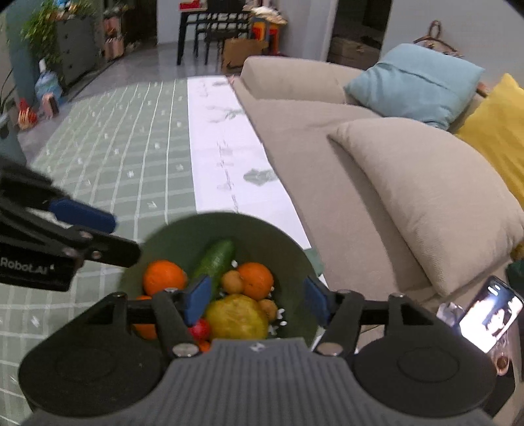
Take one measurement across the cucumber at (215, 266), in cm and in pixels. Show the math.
True span ≈ 3.1 cm
Edges: (201, 259), (226, 271)
Span in pixels = √((226 − 201)² + (271 − 259)²) = 28 px
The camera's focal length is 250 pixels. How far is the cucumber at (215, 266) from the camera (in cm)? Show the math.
Distance from the camera = focal length × true span ÷ span in pixels = 250 × 3.1 ÷ 28 = 27.7 cm
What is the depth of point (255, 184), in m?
0.43
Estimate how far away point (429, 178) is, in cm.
35.0
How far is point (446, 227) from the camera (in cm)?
29.1
